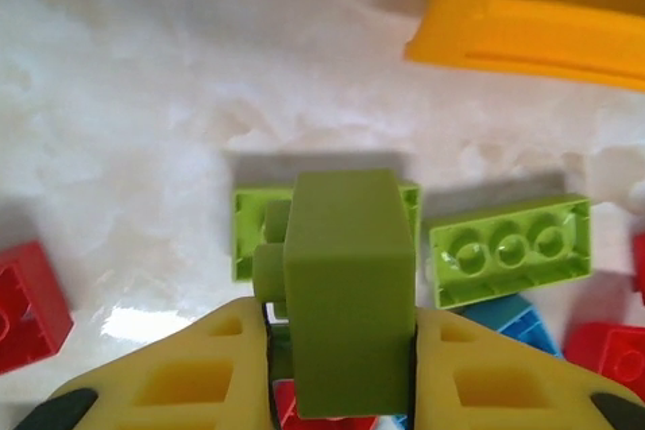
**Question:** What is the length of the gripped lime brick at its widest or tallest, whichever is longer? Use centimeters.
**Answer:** 4.2cm.

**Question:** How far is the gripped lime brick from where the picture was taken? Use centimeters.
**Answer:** 7.7cm.

